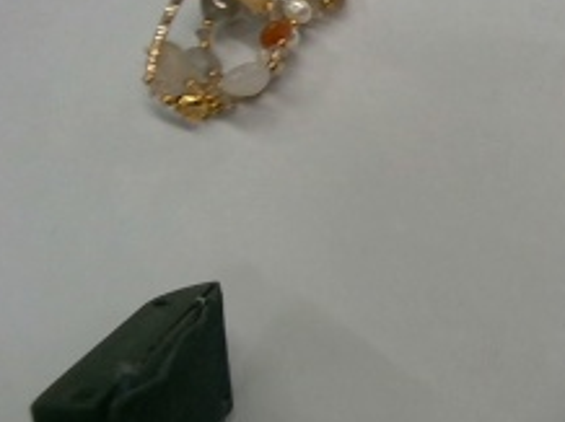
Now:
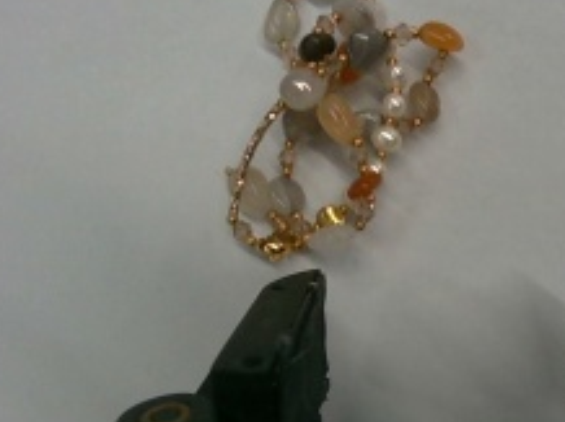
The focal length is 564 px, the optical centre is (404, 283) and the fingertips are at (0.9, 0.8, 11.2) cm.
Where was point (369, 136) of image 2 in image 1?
[281, 6]
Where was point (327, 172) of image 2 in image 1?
[244, 54]
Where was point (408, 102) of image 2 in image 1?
out of view
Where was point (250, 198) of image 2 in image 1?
[167, 66]
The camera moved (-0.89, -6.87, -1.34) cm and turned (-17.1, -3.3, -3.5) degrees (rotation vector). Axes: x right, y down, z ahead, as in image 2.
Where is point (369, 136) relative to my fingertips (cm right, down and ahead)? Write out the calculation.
Same point in image 1: (281, 6)
Lens distortion: small
Without the rotation = (281, 6) rotated by (17.1, 3.3, 3.5) degrees = (317, -251)
Disparity in y = -251 - 136 = -387 px
Pixels from centre = -251 - 283 = -534 px
Depth = (focal length · move down - pixels from centre · move ahead) / disparity = (564 · (-6.87) - (-534) · (-1.34)) / (-387) = (-3874.68 - 715.56) / (-387) = -4590.24 / (-387) = 11.9 cm
Right of the camera = (x - centre x) · depth / focal length = (369 - 404) · 11.9 / 564 = -0.7 cm
Down from the camera = (y - centre y) · depth / focal length = (136 - 283) · 11.9 / 564 = -3.1 cm
From the fingertips = (right, down, depth) - fingertips = (-0.7, -3.1, 11.9) - (0.9, 0.8, 11.2) = (-1.6, -3.9, 0.7) cm
Between the fingers? no
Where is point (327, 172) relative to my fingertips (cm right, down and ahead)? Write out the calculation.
Same point in image 1: (244, 54)
Lens distortion: small
Without the rotation = (244, 54) rotated by (17.1, 3.3, 3.5) degrees = (274, -182)
Disparity in y = -182 - 172 = -354 px
Pixels from centre = -182 - 283 = -465 px
Depth = (focal length · move down - pixels from centre · move ahead) / disparity = (564 · (-6.87) - (-465) · (-1.34)) / (-354) = (-3874.68 - 623.1) / (-354) = -4497.78 / (-354) = 12.7 cm
Right of the camera = (x - centre x) · depth / focal length = (327 - 404) · 12.7 / 564 = -1.7 cm
Down from the camera = (y - centre y) · depth / focal length = (172 - 283) · 12.7 / 564 = -2.5 cm
From the fingertips = (right, down, depth) - fingertips = (-1.7, -2.5, 12.7) - (0.9, 0.8, 11.2) = (-2.6, -3.3, 1.5) cm
Between the fingers? no
